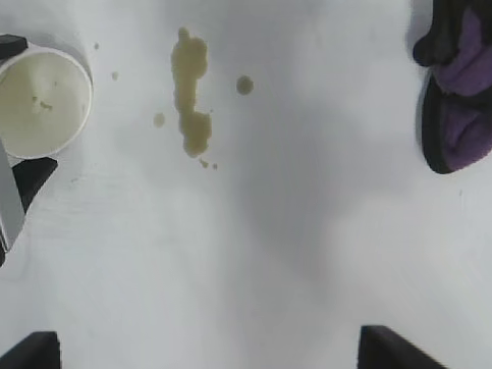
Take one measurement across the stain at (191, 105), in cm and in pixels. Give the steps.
Real size ≈ 8.5 cm
Opposite edges: (187, 29), (195, 157)
Size in pixels = √((195 - 187)² + (157 - 29)²) = 128 px
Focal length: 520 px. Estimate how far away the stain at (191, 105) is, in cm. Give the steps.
Depth = focal length × real size / size in pixels = 520 × 8.5 / 128 = 34.5 cm
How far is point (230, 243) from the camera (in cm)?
36.6
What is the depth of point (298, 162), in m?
0.326
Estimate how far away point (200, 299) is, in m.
0.390
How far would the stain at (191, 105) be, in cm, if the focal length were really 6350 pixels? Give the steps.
Depth = focal length × real size / size in pixels = 6350 × 8.5 / 128 = 421.7 cm
